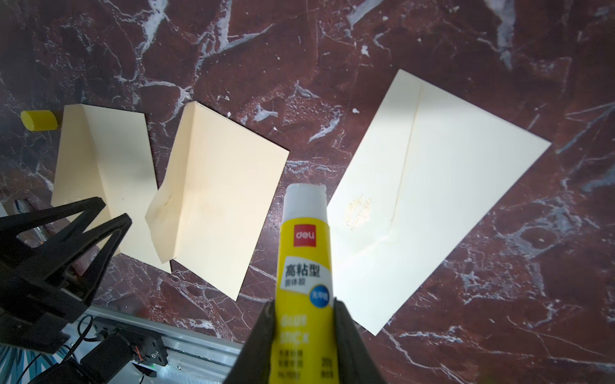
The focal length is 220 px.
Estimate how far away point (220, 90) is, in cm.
21.2
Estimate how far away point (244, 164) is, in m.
0.229
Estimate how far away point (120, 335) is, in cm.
42.4
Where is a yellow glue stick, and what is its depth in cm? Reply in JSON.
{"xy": [304, 347], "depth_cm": 7.2}
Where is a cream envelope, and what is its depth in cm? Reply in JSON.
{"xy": [440, 157], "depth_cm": 16.9}
